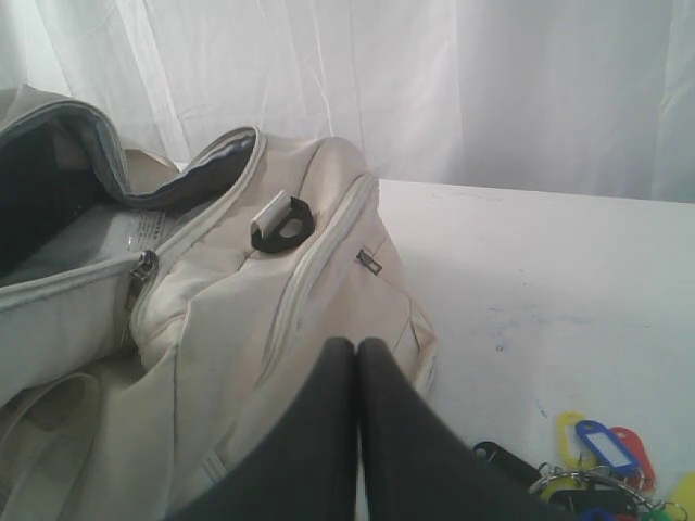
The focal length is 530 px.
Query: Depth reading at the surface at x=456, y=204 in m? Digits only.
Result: 0.698
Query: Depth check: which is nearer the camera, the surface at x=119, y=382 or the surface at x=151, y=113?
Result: surface at x=119, y=382
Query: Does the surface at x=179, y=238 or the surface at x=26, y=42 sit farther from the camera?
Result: surface at x=26, y=42
